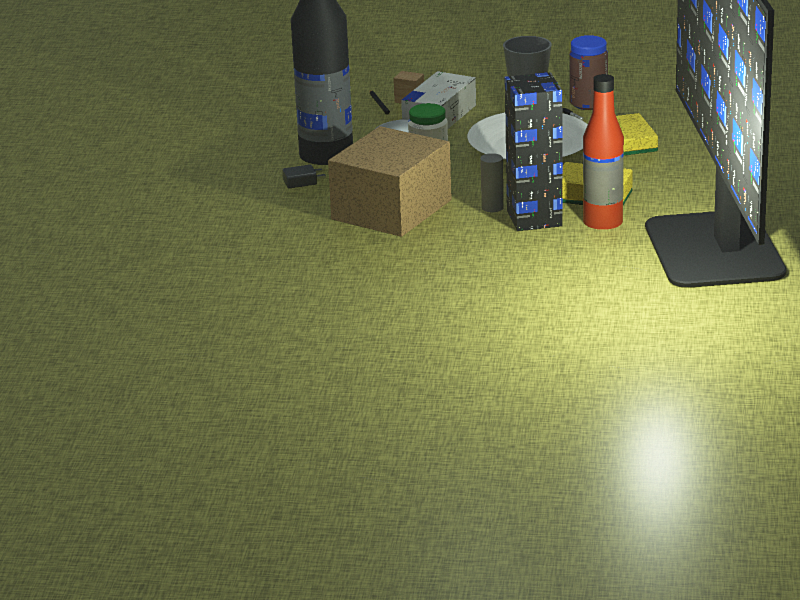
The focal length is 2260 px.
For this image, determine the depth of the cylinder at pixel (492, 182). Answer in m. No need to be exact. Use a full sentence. As far as I can tell, the cylinder at pixel (492, 182) is 3.4 metres from the camera.
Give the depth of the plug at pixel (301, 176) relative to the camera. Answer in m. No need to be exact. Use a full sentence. The estimated depth of the plug at pixel (301, 176) from the camera is 3.5 metres.
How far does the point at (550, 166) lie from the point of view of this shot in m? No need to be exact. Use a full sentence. Looking through the camera, the point at (550, 166) is about 3.3 metres away.
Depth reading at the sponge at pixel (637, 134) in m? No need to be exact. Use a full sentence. The estimated depth of the sponge at pixel (637, 134) from the camera is 3.6 metres.
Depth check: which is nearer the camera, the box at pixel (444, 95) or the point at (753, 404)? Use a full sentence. Of the box at pixel (444, 95) and the point at (753, 404), the one in front from the camera's view is the point at (753, 404).
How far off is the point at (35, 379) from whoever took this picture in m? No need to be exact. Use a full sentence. Seen from the camera, the point at (35, 379) lies at a depth of 3.0 metres.
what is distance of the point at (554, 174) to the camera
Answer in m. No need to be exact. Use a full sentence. In camera coordinates, the point at (554, 174) has a depth of 3.3 metres.
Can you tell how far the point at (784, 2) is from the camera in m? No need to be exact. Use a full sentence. Measured from the camera, the point at (784, 2) is 4.2 metres away.
